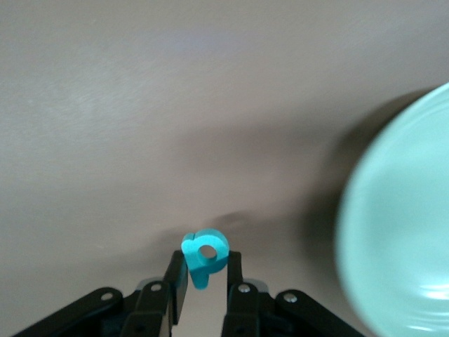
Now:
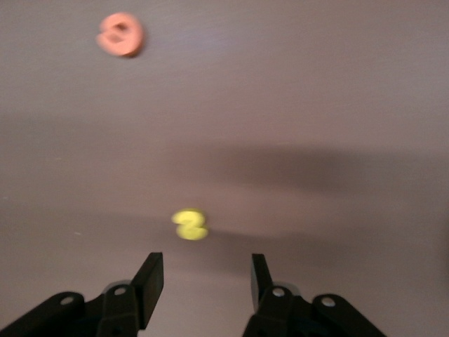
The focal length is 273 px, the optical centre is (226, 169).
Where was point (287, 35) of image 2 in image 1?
[49, 154]
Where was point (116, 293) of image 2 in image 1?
on the gripper
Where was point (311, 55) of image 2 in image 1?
[81, 163]
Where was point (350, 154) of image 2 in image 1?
[163, 236]
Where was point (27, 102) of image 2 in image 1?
out of view
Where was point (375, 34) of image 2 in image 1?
[128, 124]
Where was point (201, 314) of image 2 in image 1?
out of view
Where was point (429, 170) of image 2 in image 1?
[246, 224]
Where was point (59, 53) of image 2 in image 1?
out of view
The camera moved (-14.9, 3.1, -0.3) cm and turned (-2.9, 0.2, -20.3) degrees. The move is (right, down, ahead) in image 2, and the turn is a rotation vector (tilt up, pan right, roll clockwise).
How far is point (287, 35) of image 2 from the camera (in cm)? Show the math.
Match in image 1: (49, 154)
Lens distortion: small
With the camera's turn undone = (49, 154) rotated by (2.9, -0.2, 20.3) degrees = (65, 79)
Disparity in x = 65 - 287 = -222 px
Pixels from centre = 65 - 226 = -161 px
Depth = (focal length · move right - pixels from centre · move ahead) / disparity = (273 · (-14.9) - (-161) · (-0.3)) / (-222) = (-4067.7 - 48.3) / (-222) = -4116 / (-222) = 18.5 cm
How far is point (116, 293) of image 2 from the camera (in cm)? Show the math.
Match in image 1: it moves with the camera, so can't triangulate
Estimated depth ≈ 11.3 cm
